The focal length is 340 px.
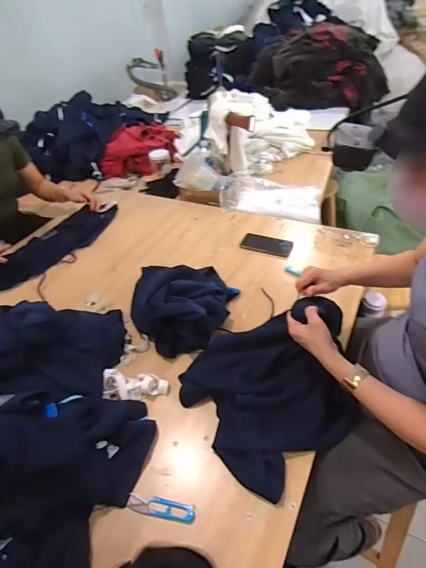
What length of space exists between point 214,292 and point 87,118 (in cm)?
136.8

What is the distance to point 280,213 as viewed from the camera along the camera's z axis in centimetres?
124.4

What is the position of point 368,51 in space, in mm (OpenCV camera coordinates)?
(947, -1418, 2067)

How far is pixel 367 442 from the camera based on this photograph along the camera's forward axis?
0.629 metres

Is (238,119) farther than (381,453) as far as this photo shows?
Yes

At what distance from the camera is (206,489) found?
62.2cm

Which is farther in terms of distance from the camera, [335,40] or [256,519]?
[335,40]

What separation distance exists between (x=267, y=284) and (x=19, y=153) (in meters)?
1.052

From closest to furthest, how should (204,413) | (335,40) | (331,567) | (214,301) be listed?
(204,413) < (214,301) < (331,567) < (335,40)

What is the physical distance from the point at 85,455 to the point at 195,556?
244 millimetres

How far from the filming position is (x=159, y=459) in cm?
66.8

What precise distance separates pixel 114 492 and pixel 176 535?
0.132 m

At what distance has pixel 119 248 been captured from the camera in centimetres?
122.8

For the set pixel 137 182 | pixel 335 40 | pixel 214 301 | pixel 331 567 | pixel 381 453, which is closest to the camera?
pixel 381 453

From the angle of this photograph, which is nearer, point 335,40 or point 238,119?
point 238,119

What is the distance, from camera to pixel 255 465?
62.4cm

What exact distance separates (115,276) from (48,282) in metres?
0.232

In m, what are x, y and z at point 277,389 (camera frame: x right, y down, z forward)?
(0.130, 0.214, 0.697)

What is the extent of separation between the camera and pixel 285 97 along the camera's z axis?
7.330ft

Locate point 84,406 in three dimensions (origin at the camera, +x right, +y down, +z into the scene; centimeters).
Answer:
(-24.6, 23.4, 66.5)

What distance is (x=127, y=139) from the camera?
1.749 metres

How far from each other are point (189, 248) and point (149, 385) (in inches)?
20.28

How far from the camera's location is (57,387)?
662mm
